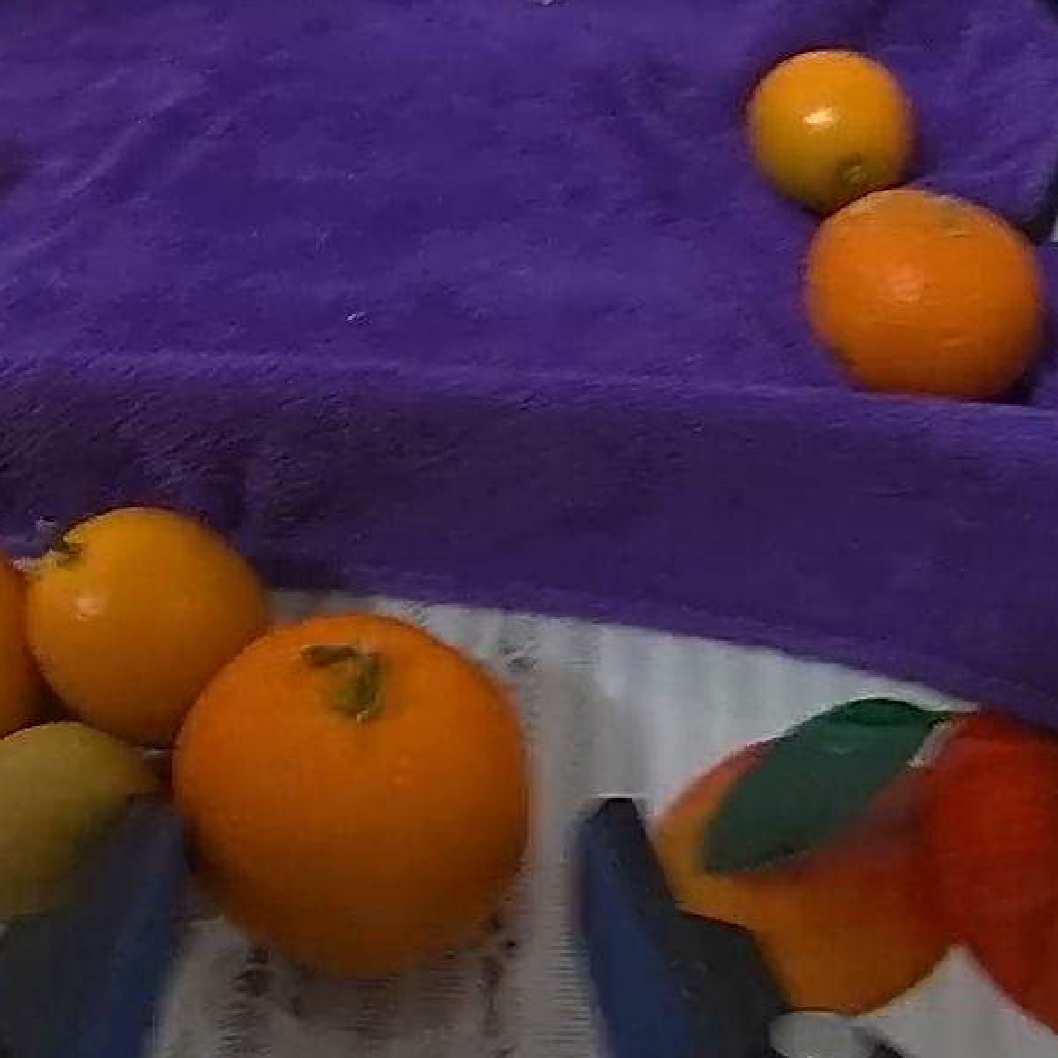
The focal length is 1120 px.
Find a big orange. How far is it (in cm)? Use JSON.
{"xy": [349, 786], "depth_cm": 11.4}
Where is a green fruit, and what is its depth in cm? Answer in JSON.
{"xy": [42, 816], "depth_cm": 12.7}
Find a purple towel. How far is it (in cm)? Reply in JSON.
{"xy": [412, 325], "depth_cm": 19.7}
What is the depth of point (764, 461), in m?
0.138
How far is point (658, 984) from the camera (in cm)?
8.7
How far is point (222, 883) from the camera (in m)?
0.121
